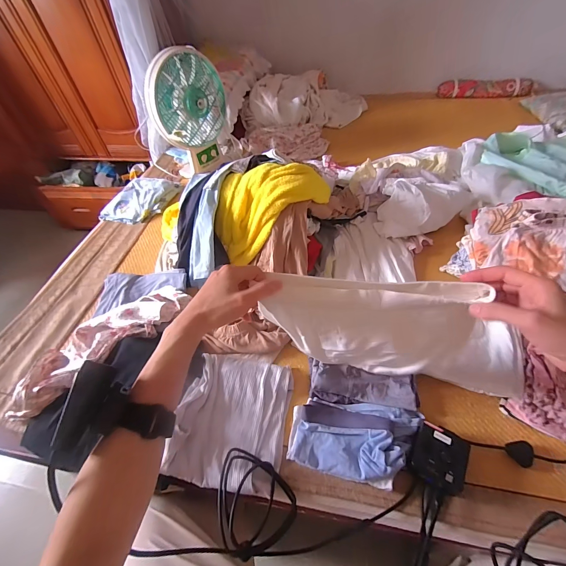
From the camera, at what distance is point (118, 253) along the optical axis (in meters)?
0.900

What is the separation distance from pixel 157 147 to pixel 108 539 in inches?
54.34

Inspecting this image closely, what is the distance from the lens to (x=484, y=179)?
0.888 meters

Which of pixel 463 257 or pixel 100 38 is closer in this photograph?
pixel 463 257

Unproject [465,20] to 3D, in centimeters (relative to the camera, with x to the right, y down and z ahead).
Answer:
(83.4, -120.0, 133.7)

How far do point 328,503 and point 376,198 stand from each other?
0.777 metres

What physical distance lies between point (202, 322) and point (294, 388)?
34.8 cm

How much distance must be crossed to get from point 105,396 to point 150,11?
1419 millimetres

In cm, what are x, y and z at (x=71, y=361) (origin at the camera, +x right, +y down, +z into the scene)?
(-45.1, 16.7, 62.4)

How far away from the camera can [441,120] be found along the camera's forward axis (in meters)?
1.299

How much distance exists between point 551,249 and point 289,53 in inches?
62.89

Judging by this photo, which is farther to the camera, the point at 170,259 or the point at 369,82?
the point at 369,82

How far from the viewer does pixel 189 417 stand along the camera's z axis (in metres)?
0.537

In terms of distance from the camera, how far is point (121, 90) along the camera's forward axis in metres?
1.262

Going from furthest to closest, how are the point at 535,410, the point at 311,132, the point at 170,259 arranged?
the point at 311,132 → the point at 170,259 → the point at 535,410

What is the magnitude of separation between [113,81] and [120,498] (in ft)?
5.097

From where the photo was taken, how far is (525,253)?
22.75 inches

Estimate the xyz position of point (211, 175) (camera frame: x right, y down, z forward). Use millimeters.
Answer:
(-195, -292, 795)

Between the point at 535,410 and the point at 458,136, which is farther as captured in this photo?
the point at 458,136

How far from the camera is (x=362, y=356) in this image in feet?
1.520

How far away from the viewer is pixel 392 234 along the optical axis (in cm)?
82.0

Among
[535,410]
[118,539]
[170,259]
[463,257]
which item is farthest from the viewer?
[170,259]

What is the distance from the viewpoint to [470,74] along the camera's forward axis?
56.55 inches
